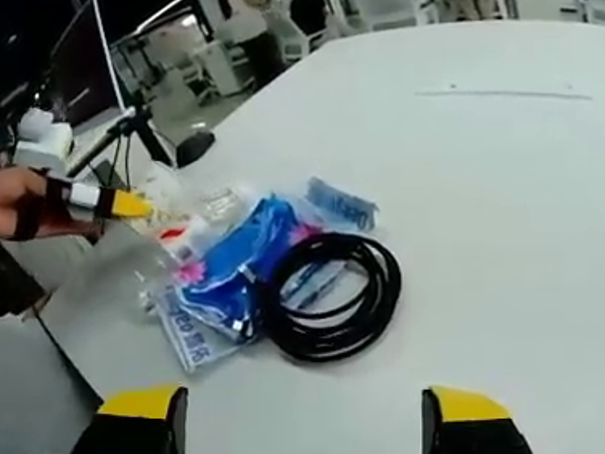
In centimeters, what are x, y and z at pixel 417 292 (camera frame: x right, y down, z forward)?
(8.5, 4.8, 23.8)

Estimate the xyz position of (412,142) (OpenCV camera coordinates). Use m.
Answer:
(0.136, -0.104, 0.393)

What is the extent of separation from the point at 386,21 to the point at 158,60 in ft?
12.051

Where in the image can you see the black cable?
[330,297]

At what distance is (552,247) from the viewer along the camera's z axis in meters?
0.214

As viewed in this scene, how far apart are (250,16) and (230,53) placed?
2.892 ft

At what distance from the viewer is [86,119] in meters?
0.615

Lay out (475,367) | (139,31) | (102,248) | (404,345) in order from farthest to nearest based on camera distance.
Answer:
1. (139,31)
2. (102,248)
3. (404,345)
4. (475,367)

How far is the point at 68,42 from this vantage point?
1.693 ft

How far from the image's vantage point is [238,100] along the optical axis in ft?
11.889

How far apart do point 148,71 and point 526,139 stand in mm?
5461

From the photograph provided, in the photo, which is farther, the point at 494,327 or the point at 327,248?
the point at 327,248

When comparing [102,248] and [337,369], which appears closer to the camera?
[337,369]

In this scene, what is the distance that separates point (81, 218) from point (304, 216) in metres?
0.241

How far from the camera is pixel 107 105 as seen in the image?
0.530 m

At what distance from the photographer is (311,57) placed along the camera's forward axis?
980mm

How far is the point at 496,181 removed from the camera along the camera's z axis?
0.955 ft

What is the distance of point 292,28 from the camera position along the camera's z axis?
2.484 metres
